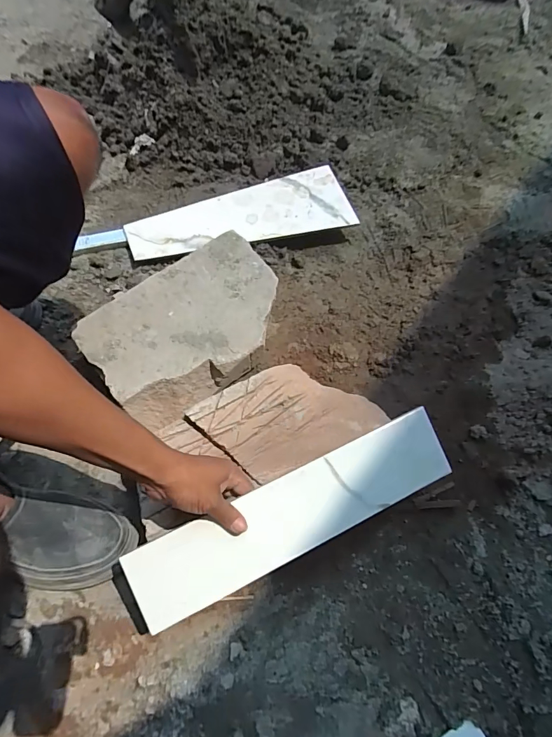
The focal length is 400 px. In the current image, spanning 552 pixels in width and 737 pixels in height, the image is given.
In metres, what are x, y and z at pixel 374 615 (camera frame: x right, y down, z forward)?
(0.127, 0.318, 0.515)

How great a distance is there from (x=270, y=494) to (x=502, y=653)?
1.177ft

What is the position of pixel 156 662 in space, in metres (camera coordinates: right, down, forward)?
(-0.141, 0.346, 0.470)

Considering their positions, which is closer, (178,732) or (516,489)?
(178,732)

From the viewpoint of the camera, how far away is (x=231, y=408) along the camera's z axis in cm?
53.8

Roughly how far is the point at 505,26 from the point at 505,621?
130.9 cm

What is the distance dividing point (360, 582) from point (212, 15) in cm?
105.0

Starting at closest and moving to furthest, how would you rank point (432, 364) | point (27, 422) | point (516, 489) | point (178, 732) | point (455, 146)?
point (27, 422), point (178, 732), point (516, 489), point (432, 364), point (455, 146)

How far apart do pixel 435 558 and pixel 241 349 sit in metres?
0.394

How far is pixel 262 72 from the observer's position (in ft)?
2.672

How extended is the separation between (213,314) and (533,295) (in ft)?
1.865

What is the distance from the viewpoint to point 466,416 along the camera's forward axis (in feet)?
2.069

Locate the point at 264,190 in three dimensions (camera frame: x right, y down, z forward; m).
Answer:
(-0.022, -0.326, 0.732)

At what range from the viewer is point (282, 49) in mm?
880

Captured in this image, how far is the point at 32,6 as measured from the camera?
1.085m

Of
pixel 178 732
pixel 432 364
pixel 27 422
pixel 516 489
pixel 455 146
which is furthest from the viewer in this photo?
pixel 455 146

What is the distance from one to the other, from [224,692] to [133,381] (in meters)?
0.387

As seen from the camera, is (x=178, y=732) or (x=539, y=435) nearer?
(x=178, y=732)

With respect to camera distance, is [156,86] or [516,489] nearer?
[516,489]

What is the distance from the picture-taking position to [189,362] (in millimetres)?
556

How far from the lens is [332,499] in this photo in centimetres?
47.5

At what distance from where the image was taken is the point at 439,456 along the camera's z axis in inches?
19.47

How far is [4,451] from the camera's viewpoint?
576 mm
